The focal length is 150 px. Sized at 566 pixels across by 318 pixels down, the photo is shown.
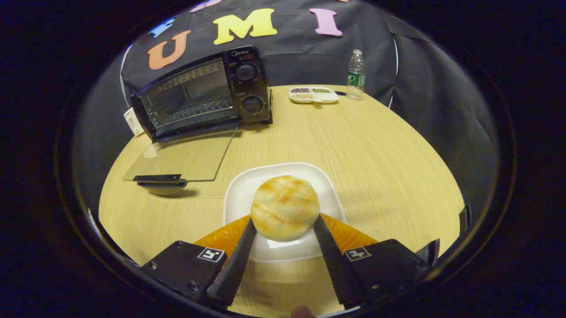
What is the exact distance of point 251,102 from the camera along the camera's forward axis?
0.24m

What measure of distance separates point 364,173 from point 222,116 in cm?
29.4

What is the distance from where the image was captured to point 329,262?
0.237 ft

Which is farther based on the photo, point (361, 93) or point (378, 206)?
point (361, 93)

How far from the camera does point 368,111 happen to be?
0.33 metres

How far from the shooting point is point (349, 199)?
163 mm

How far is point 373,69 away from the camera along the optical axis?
1.820ft

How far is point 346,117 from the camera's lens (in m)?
0.31

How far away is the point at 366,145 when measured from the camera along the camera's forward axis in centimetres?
23.2

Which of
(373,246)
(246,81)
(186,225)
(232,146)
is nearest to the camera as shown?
(373,246)

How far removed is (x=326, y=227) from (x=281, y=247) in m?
0.06

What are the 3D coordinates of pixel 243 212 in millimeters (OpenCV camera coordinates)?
(-49, 69, 159)

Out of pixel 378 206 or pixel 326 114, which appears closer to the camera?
pixel 378 206

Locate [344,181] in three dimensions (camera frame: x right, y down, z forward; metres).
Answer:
(0.084, 0.030, 0.184)

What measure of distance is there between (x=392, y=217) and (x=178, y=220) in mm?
299

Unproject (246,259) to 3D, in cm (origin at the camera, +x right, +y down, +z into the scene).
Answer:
(-3.0, 8.8, 8.4)

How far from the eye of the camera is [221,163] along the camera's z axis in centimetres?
22.6

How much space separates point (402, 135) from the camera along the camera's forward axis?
0.801 ft

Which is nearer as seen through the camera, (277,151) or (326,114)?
(277,151)

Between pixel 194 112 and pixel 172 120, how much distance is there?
7.3 centimetres

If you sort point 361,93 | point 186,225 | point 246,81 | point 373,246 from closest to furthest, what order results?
point 373,246 < point 186,225 < point 246,81 < point 361,93

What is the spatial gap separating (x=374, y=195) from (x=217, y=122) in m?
0.33

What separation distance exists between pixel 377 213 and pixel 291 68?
807mm
